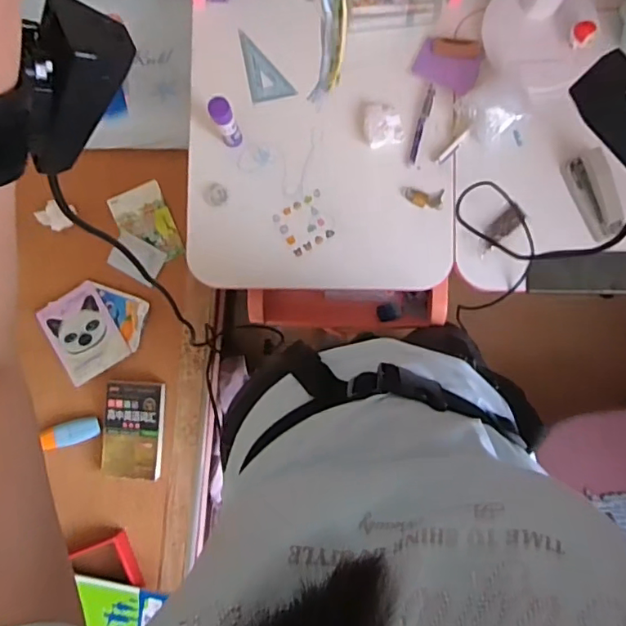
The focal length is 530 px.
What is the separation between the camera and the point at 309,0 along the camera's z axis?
822mm

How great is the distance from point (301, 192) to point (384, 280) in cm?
18.4

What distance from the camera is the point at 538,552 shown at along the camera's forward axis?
9.94 inches

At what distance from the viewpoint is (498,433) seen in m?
0.419

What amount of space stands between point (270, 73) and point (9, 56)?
2.278 feet

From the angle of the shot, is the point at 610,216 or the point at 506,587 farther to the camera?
the point at 610,216

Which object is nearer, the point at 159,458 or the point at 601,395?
the point at 159,458

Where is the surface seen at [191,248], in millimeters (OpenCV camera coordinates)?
(-184, -98, 797)

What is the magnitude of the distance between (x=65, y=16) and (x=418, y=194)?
65.2 centimetres

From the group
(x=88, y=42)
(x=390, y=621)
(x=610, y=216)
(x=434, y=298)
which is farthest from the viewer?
(x=434, y=298)

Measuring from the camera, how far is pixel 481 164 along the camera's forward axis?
0.793m

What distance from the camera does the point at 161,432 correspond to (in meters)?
0.952

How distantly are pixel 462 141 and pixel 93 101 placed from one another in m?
0.675

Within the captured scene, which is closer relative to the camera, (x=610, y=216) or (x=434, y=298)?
(x=610, y=216)

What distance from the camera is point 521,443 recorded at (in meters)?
0.425

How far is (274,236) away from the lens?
799 millimetres

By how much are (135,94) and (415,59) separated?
0.468 meters

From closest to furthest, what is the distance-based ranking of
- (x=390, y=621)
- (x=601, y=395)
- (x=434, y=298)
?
1. (x=390, y=621)
2. (x=434, y=298)
3. (x=601, y=395)

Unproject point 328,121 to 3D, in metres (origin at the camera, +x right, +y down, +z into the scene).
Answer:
(0.024, -0.291, 0.801)

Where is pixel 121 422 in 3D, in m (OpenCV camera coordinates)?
(-0.344, 0.197, 0.945)

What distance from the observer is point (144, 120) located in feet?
3.004

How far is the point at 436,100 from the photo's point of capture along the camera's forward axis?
0.804m

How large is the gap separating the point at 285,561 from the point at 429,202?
64.7 centimetres
